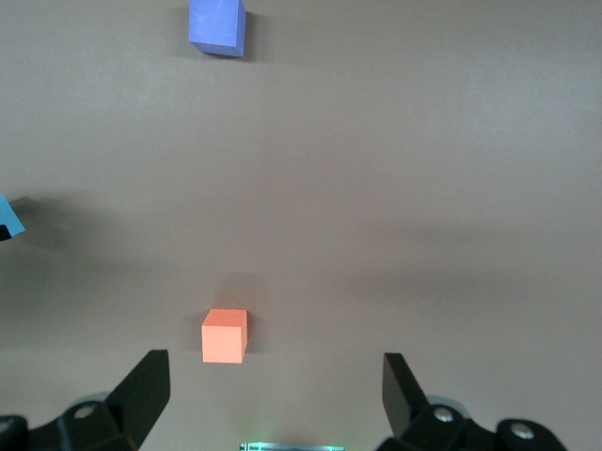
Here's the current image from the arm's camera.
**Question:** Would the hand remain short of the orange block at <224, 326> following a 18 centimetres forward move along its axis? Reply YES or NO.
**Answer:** YES

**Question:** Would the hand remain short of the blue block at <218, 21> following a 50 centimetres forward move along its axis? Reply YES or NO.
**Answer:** NO

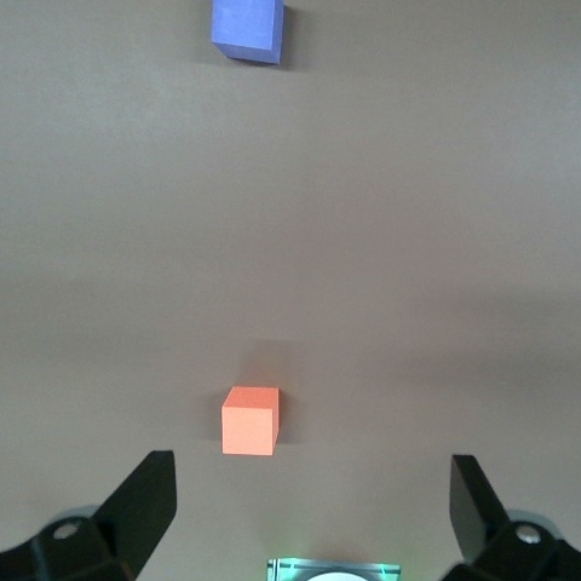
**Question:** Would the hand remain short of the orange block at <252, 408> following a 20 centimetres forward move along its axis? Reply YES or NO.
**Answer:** YES

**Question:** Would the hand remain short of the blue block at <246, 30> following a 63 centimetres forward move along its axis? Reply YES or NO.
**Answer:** NO

